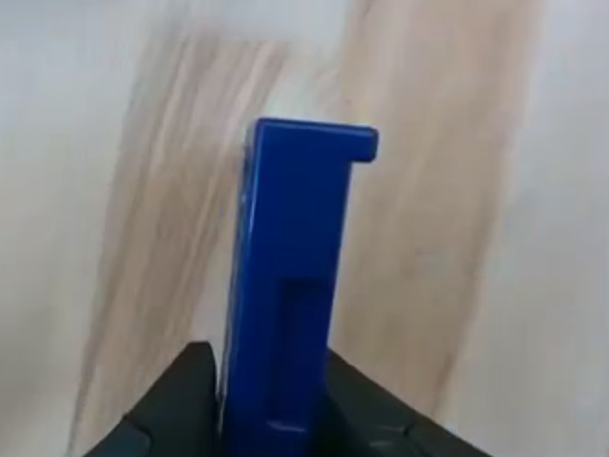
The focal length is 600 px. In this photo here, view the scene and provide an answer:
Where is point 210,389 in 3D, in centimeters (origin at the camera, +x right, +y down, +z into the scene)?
(-1.3, 2.2, 8.1)

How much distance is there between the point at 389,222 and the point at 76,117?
0.247ft

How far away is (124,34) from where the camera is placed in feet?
0.420

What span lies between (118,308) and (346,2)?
86 mm

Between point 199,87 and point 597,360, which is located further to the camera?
point 597,360

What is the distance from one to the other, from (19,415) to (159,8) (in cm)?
9.6

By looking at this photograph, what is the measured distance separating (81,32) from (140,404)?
0.088 m

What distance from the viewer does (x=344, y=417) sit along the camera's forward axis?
7.5 centimetres

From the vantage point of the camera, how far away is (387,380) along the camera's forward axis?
0.480 feet

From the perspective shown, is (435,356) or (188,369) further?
(435,356)

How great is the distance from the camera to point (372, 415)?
7.6 cm

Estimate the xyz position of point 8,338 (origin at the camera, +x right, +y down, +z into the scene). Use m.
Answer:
(-0.066, 0.024, 0.123)

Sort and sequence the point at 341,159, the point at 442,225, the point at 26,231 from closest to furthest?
the point at 341,159
the point at 26,231
the point at 442,225

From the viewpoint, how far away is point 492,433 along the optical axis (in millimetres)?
154

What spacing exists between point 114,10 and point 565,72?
4.16 inches

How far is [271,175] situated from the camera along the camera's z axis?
0.076 meters

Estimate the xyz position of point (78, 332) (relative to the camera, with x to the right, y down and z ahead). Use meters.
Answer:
(-0.051, 0.023, 0.127)

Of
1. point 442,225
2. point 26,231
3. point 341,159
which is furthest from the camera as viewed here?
point 442,225

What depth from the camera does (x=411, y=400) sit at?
0.148m

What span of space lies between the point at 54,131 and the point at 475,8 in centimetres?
10.0

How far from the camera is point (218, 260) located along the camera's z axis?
135 millimetres

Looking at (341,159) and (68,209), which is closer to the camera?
(341,159)

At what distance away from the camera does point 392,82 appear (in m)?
0.144
